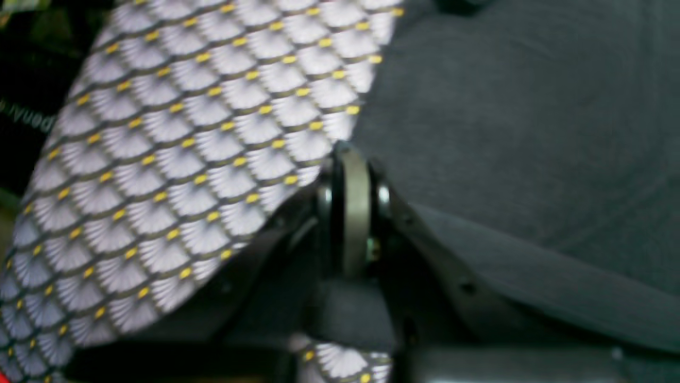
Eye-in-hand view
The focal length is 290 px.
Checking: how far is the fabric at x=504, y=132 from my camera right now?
Approx. 204 millimetres.

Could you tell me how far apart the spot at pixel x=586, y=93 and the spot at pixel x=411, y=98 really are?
Approx. 128 millimetres.

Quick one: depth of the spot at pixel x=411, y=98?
Approx. 207 millimetres.

